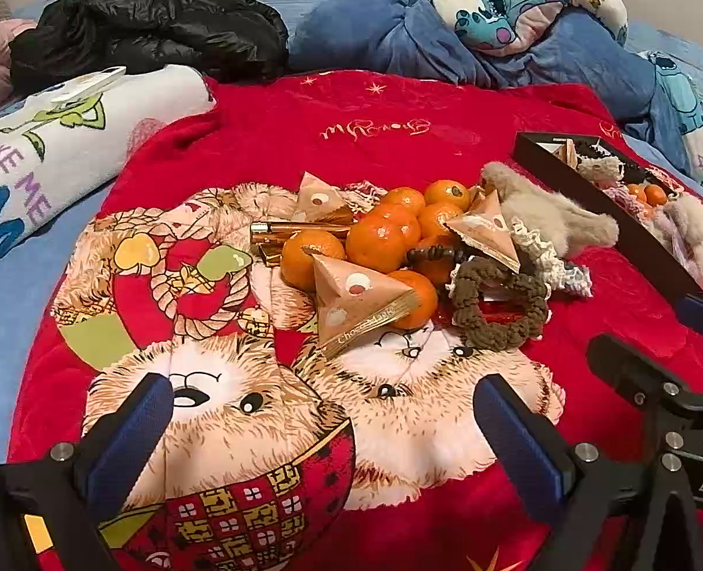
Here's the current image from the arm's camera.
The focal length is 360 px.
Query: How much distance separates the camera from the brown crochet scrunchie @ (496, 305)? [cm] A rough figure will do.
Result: 23 centimeters
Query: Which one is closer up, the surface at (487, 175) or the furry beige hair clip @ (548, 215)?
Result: the furry beige hair clip @ (548, 215)
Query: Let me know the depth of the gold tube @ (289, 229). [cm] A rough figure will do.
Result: 23 centimeters
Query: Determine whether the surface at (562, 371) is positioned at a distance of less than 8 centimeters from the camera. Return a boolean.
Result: false
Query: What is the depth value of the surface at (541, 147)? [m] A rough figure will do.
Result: 0.37 meters
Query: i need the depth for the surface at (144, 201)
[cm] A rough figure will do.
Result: 26 centimeters
